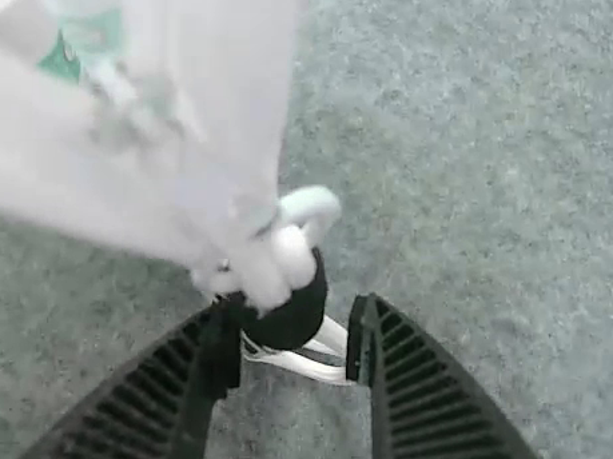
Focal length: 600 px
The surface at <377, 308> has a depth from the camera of thirteen centimetres.
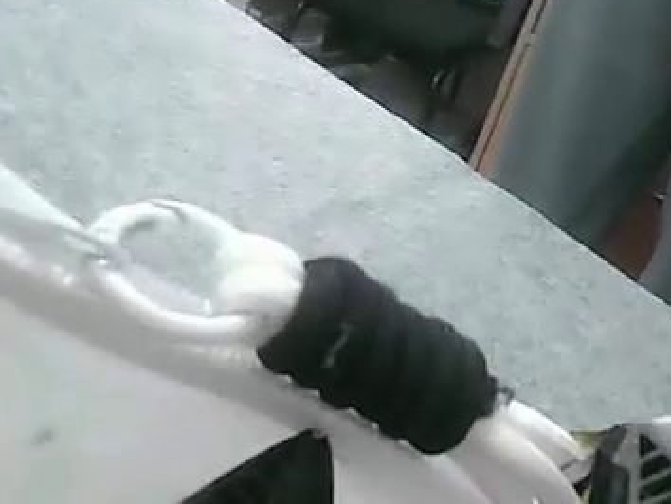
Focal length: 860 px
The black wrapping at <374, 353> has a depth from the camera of thirteen centimetres.
